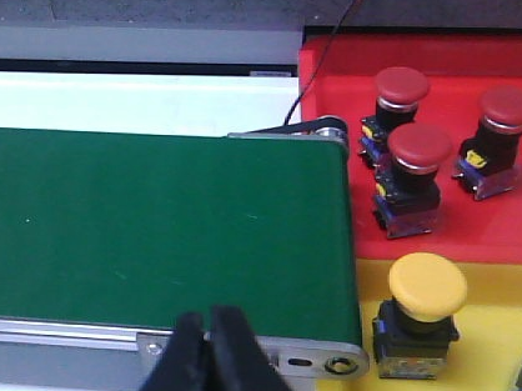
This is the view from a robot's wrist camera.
To centre the yellow button at column 427, row 285 in the photo, should the yellow button at column 427, row 285 be slid left or right, as seen from the camera? Left.
If the picture loses rows of pixels from its top, does the red button at column 400, row 85 outlast the yellow button at column 427, row 285? No.
If someone blew on the red button at column 400, row 85 from the side facing the middle of the photo, which way would it drift in the image, right or left? Right.
If detections are sorted by top-left-origin y in ascending order, which comes first, the red button at column 400, row 85 or the yellow button at column 427, row 285? The red button.
To grab the red button at column 400, row 85, should the gripper move toward the right or left side of the image? Right.
